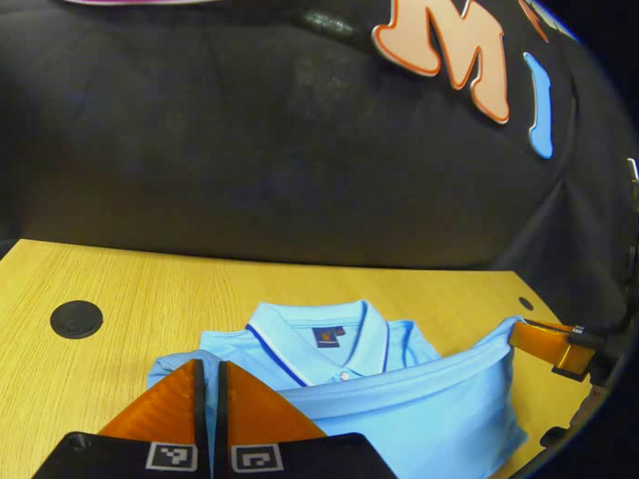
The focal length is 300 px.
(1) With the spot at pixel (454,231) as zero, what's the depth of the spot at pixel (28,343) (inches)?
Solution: -12.6 inches.
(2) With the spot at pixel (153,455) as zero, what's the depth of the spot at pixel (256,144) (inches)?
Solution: 8.9 inches.
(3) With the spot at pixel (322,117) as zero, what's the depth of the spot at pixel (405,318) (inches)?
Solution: 2.7 inches.
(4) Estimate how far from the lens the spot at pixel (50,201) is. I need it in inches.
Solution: 8.3 inches.
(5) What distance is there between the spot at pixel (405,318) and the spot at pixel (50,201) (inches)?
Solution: 17.6 inches.
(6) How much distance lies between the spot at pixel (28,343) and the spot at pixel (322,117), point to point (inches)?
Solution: 14.9 inches.
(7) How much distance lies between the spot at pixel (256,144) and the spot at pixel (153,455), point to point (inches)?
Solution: 11.3 inches.
